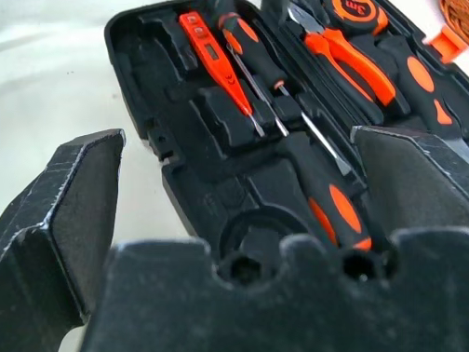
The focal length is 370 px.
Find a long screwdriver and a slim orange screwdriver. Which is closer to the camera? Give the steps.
Long screwdriver: at (331, 206), depth ≈ 23.3 cm
Slim orange screwdriver: at (209, 51), depth ≈ 28.4 cm
Compare the depths: 23.3 < 28.4
Answer: long screwdriver
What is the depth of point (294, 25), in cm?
32.4
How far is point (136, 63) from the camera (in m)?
0.281
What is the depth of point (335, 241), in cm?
22.3
